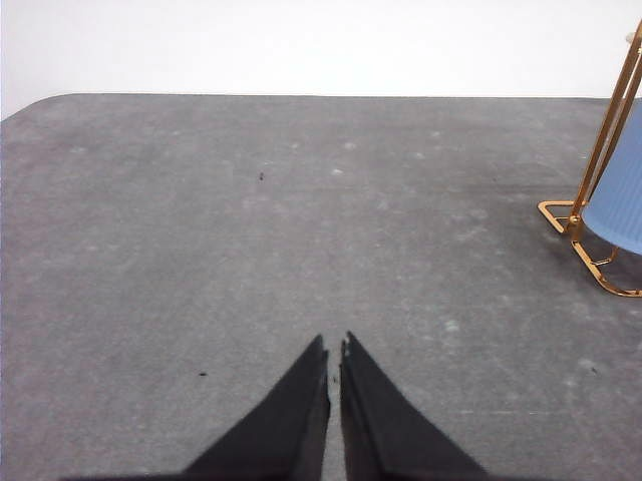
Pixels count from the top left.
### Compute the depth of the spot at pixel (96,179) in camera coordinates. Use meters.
Roughly 0.445 meters from the viewpoint.

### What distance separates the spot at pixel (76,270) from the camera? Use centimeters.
It's about 32.7 centimeters away.

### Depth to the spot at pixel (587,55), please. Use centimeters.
About 66.3 centimeters from the camera.

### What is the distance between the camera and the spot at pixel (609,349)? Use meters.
0.272 meters from the camera.

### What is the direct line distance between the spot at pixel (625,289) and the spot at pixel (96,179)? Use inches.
Roughly 18.1 inches in a straight line.

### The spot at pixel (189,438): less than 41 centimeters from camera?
yes

